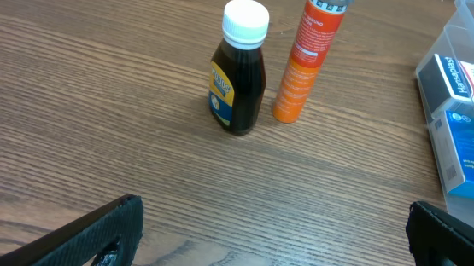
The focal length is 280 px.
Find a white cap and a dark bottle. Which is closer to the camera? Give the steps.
White cap: at (245, 21), depth ≈ 17.2 cm
Dark bottle: at (237, 73), depth ≈ 19.9 cm
Comparison: 17.2 < 19.9
Closer: white cap
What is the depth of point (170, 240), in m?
0.188
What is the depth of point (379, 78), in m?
0.347
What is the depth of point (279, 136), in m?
0.260
